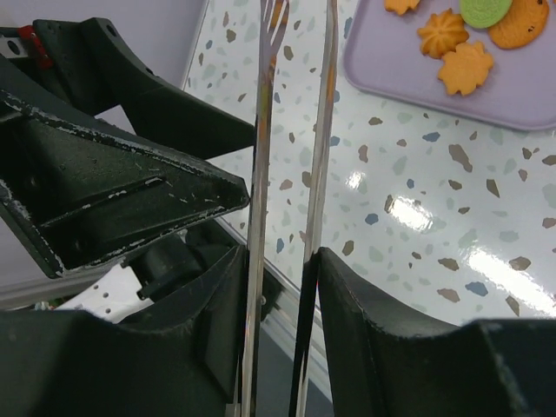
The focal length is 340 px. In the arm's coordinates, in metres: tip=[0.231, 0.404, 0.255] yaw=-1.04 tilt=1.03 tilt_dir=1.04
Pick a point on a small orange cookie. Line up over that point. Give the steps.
Small orange cookie: at (464, 71)
Going straight down, the gripper lands at: (281, 254)
Gap right in the picture: about 0.027 m
Gap up in the picture: about 0.136 m
Picture right, in the arm's axes = (cos(yaw), sin(yaw)) = (cos(-1.04), sin(-1.04)) = (0.506, -0.862)
Picture up, in the arm's axes = (-sin(yaw), cos(yaw)) = (0.862, 0.506)
Move = gap right * picture right + gap up * picture up = 0.027 * (0.506, -0.862) + 0.136 * (0.862, 0.506) = (0.131, 0.046) m
New position = tip + move = (0.231, 0.404) + (0.131, 0.046) = (0.362, 0.450) m
Distance to move = sqrt(0.131^2 + 0.046^2) = 0.139 m
Lined up to begin with (within 0.02 m)? 0.139 >= 0.02, so no
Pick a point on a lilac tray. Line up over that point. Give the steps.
Lilac tray: at (385, 64)
Going straight down, the gripper lands at: (281, 254)
Gap right in the picture: about -0.050 m (as if seen from straight overhead; perspective puts the point's pixel right of the landing spot)
Gap up in the picture: about 0.164 m
Picture right, in the arm's axes = (cos(yaw), sin(yaw)) = (cos(-1.04), sin(-1.04)) = (0.506, -0.862)
Picture up, in the arm's axes = (-sin(yaw), cos(yaw)) = (0.862, 0.506)
Move = gap right * picture right + gap up * picture up = -0.050 * (0.506, -0.862) + 0.164 * (0.862, 0.506) = (0.116, 0.126) m
New position = tip + move = (0.231, 0.404) + (0.116, 0.126) = (0.347, 0.530) m
Distance to move = sqrt(0.116^2 + 0.126^2) = 0.171 m
Lined up to begin with (within 0.02 m)? 0.171 >= 0.02, so no
